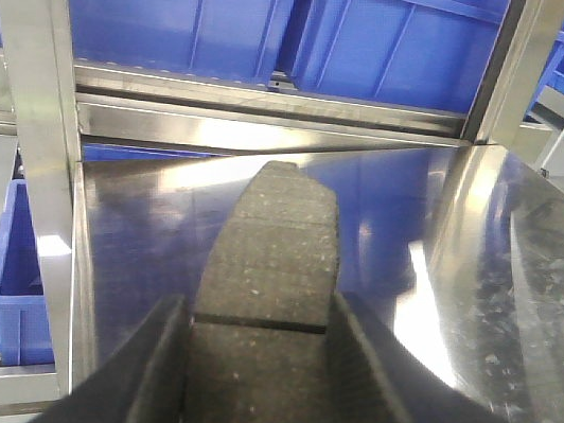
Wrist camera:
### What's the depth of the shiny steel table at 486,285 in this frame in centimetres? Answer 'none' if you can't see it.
52.2 centimetres.

